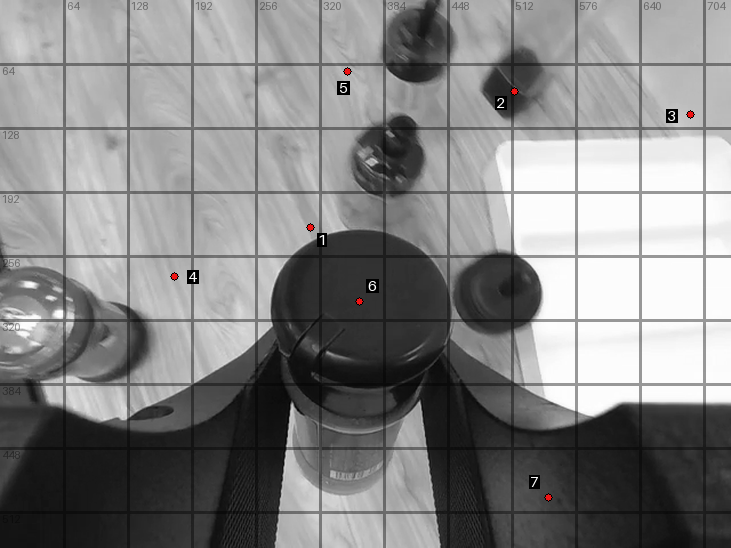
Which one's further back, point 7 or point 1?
Point 1.
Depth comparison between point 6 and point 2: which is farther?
Point 2.
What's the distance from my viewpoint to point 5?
19.1 inches.
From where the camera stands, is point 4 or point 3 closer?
Point 4.
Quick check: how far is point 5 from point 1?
7.4 inches.
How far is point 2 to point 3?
9.4 inches.
